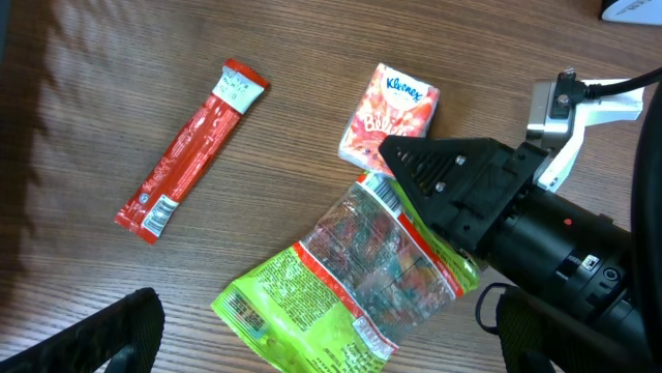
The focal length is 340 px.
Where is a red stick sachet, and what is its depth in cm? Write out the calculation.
Location: (143, 216)
Endpoints: (133, 232), (250, 68)
Size in the image = √((250 − 133)² + (232 − 68)²) = 201 px
True size ≈ 15.2 cm
Depth = focal length × true size ÷ size in the image = 340 × 15.2 ÷ 201 = 25.7 cm
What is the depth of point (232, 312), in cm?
26.1
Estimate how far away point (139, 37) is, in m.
0.244
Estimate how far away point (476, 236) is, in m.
0.172
